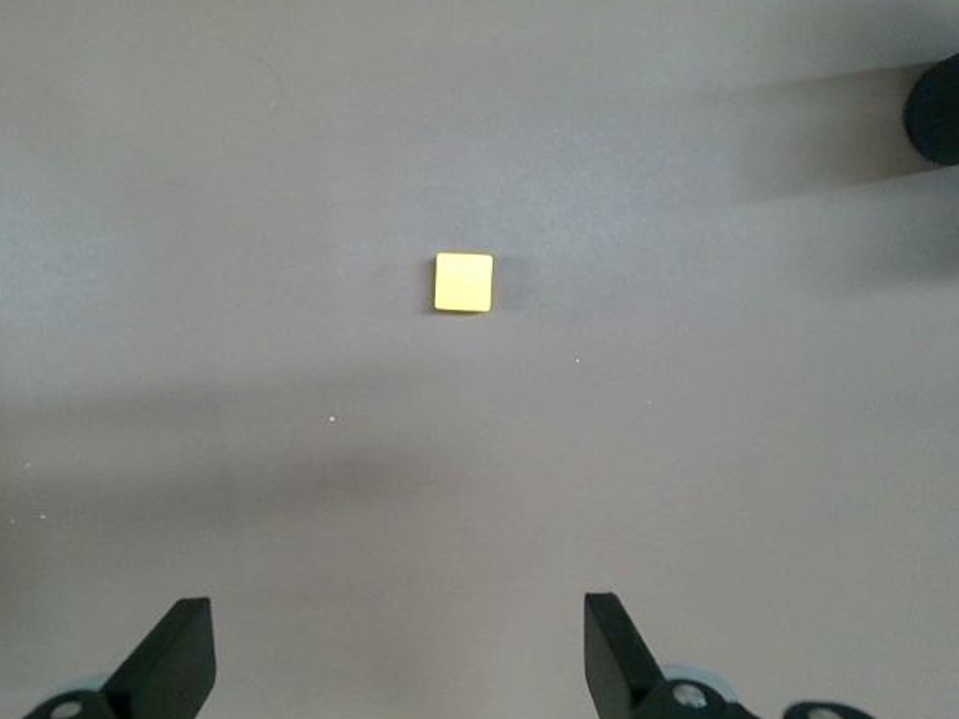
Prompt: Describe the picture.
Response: A small yellow block sits on a plain grey surface, with two black gripper fingers at the bottom and a dark rounded object at the upper right edge.

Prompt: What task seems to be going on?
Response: A gripper seems to be getting ready to pick up a small yellow block.

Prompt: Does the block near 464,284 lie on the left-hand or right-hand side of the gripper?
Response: right

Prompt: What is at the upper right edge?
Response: A dark, rounded object, partly out of view.

